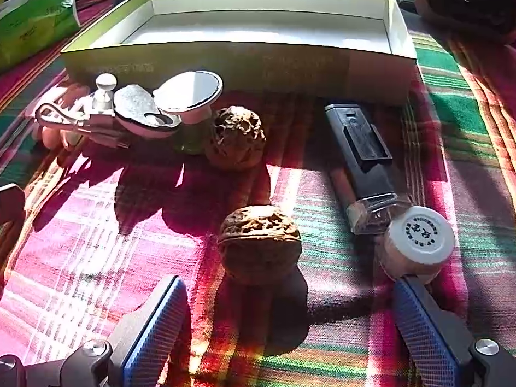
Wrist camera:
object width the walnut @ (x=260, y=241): 2.9 cm
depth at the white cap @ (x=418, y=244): 11.5 cm
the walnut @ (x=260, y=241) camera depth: 11.1 cm
